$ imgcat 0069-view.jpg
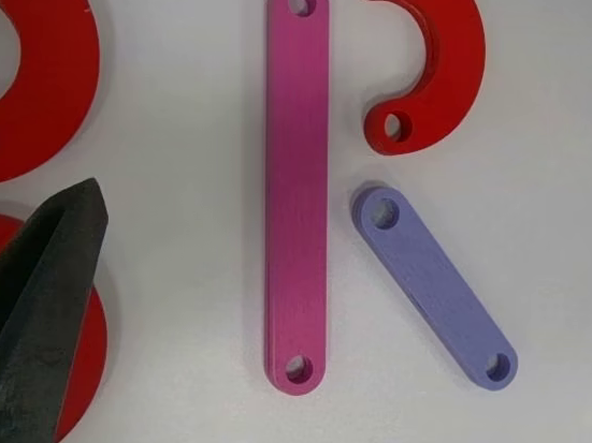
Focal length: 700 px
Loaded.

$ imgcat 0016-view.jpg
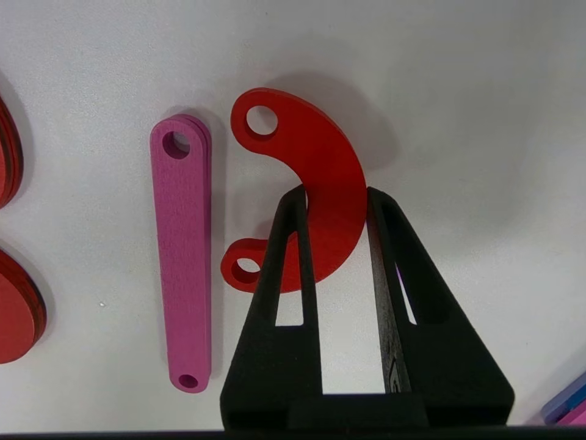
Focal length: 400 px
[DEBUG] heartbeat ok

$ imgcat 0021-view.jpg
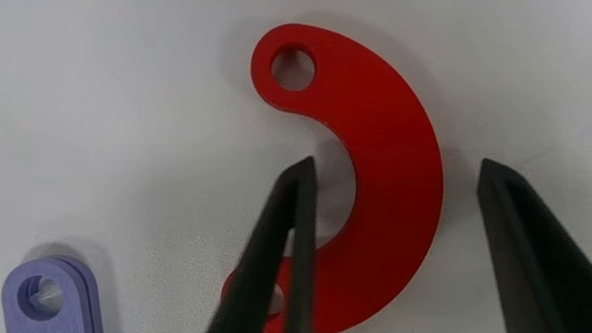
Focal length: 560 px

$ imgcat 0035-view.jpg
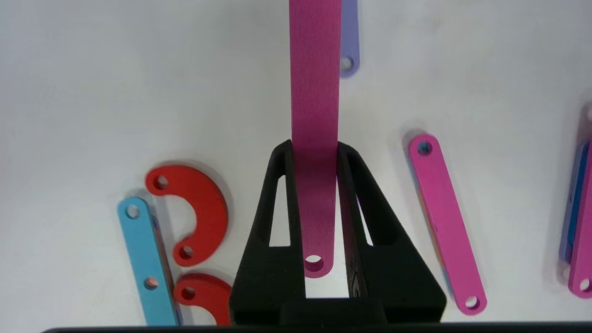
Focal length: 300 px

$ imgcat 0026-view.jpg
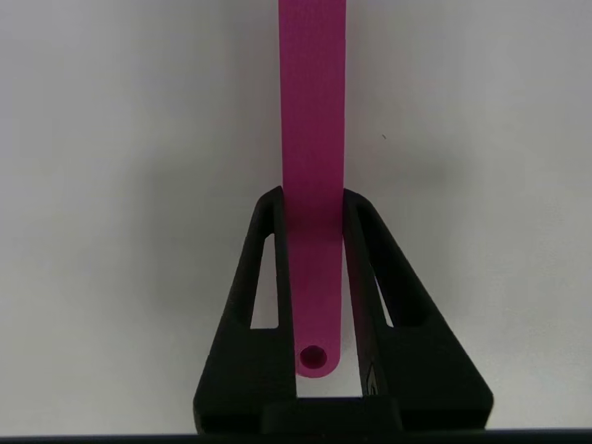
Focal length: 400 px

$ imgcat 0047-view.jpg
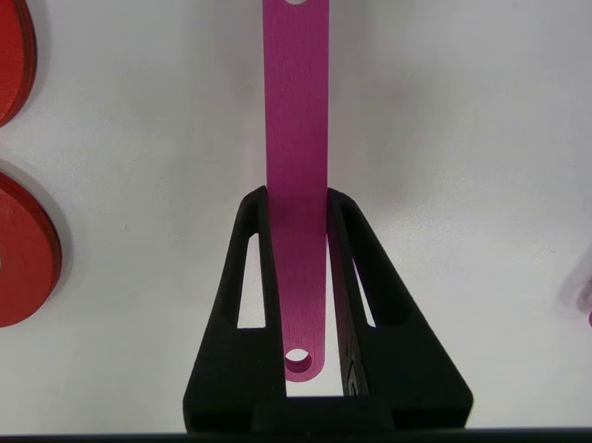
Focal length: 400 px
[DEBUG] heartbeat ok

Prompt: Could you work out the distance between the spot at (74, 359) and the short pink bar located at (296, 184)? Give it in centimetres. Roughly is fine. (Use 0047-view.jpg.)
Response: 14

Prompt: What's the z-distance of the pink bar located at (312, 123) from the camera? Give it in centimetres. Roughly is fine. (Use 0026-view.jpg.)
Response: 11

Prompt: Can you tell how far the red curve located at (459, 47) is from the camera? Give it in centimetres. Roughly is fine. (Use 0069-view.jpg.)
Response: 23

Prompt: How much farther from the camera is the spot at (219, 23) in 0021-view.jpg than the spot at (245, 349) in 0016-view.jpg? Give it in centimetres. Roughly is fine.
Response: 6

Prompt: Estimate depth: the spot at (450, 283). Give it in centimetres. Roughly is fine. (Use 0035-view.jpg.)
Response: 20

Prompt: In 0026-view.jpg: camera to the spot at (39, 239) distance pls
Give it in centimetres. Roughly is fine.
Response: 14

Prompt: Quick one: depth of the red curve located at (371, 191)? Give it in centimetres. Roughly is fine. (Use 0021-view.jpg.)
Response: 12

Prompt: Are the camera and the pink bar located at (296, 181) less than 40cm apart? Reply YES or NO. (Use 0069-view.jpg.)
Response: YES

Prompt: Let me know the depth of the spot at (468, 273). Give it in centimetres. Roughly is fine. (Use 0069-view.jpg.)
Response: 24

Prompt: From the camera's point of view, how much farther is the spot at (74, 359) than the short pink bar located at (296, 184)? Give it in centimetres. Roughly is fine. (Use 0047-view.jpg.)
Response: 6

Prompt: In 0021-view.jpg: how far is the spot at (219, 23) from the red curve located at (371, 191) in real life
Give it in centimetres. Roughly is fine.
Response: 5

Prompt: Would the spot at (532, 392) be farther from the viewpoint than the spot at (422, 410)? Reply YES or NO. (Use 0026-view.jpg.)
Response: YES

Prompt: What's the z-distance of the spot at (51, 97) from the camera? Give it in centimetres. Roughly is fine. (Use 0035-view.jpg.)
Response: 20

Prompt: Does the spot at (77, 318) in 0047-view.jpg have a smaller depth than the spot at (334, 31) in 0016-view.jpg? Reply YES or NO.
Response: NO

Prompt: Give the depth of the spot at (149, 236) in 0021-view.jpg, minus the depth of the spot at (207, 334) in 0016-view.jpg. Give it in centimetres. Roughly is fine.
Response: -4

